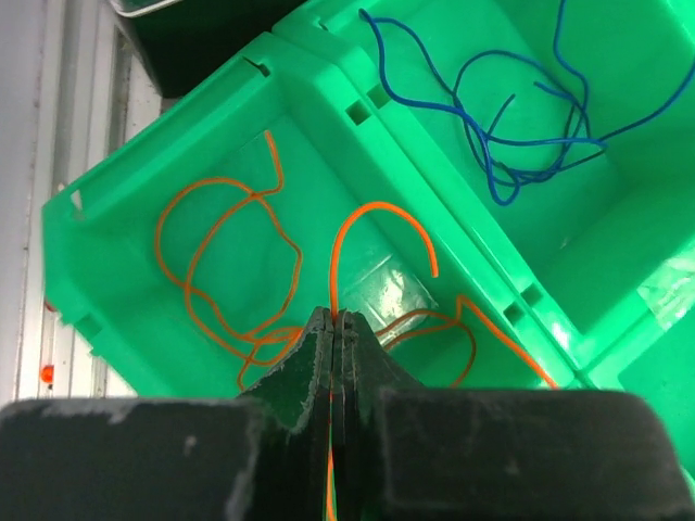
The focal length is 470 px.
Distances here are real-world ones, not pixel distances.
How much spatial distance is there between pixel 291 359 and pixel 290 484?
0.163 ft

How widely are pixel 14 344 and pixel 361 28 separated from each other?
0.825ft

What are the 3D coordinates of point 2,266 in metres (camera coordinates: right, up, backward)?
(-0.183, -0.003, -0.247)

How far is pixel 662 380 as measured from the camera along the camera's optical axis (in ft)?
0.858

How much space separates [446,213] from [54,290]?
0.430 feet

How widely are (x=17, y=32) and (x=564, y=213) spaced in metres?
0.300

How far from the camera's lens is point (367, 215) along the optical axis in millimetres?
237

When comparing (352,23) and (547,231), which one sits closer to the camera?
(352,23)

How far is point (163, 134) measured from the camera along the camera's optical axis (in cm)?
18.9

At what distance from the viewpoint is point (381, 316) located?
0.241 m

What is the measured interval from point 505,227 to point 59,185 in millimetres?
248

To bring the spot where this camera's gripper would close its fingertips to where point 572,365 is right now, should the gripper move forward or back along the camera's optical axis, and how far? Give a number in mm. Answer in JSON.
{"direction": "forward", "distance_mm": 22}

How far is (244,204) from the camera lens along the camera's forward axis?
0.751ft

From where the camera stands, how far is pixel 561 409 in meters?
0.033

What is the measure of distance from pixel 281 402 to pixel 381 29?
0.204 meters

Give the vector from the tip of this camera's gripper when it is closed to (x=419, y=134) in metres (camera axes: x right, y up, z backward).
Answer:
(0.027, 0.062, -0.011)

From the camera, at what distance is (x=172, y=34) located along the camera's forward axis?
180 mm

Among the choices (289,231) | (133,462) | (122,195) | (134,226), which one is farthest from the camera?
(289,231)

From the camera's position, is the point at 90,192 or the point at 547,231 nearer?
the point at 90,192

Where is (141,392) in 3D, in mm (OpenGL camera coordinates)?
(-68, -43, -154)

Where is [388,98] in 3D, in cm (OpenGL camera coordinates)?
(1.4, 5.5, -15.9)

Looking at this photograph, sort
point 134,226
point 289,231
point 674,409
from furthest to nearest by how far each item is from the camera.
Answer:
point 674,409, point 289,231, point 134,226

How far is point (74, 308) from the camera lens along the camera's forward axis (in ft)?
0.493

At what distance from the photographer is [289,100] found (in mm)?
203

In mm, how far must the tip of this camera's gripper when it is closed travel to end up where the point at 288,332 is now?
89

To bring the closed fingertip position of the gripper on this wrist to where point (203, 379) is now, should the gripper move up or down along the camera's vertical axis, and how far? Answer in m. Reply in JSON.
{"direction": "down", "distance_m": 0.027}

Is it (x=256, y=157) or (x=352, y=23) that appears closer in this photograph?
(x=352, y=23)
